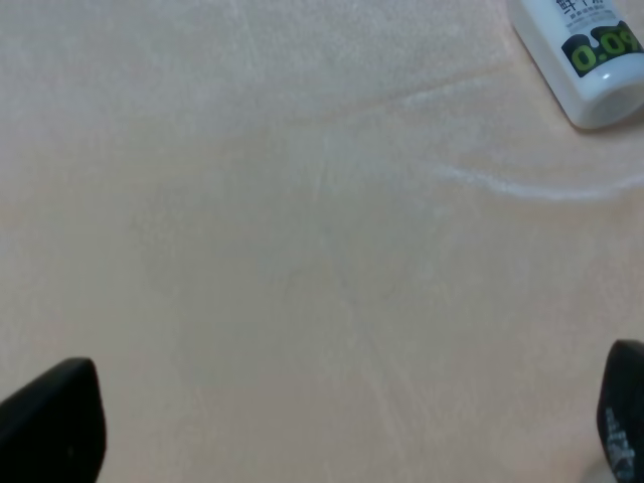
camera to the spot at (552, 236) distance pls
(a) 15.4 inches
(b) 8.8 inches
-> (a)
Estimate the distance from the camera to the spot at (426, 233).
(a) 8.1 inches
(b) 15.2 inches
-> (b)
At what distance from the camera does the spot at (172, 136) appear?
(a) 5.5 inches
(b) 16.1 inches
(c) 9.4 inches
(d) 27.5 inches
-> (b)
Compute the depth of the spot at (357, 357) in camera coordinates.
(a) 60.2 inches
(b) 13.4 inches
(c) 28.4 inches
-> (b)
